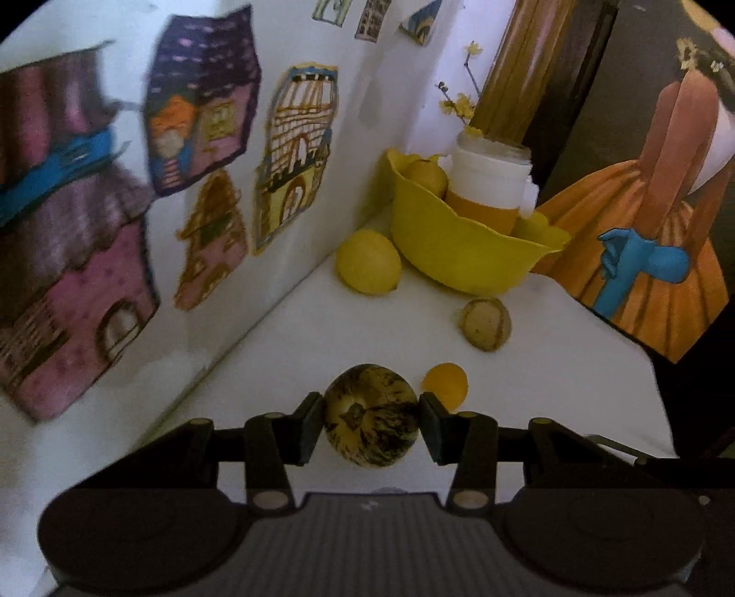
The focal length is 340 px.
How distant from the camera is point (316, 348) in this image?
0.253 meters

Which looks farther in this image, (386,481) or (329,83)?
(386,481)

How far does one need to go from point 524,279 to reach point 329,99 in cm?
37.8

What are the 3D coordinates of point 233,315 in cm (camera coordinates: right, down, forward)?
(-8.1, -0.2, 19.0)

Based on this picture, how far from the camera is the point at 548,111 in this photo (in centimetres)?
50.1

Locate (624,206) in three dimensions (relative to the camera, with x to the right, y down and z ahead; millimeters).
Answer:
(527, -234, 537)

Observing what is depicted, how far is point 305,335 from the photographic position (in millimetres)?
258

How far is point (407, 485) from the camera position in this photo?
0.193 metres

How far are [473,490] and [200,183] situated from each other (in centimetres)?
13.4

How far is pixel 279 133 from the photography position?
147 millimetres

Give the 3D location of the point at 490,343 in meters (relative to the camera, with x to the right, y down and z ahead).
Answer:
(0.110, 0.023, 0.300)

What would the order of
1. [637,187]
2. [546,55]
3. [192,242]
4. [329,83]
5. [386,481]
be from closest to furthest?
[192,242]
[329,83]
[386,481]
[546,55]
[637,187]

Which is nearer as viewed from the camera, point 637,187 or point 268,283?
point 268,283

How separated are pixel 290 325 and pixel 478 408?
0.164 meters

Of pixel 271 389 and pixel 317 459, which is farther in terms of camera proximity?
pixel 271 389

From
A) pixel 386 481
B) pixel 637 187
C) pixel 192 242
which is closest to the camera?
pixel 192 242

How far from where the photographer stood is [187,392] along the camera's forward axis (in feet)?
0.611

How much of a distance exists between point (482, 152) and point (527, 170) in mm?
52

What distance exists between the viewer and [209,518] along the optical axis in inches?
1.87

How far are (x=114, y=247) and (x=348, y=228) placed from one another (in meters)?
0.278

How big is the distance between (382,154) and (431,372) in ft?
0.777

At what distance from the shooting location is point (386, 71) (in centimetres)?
23.1

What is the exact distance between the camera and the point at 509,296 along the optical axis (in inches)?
15.93
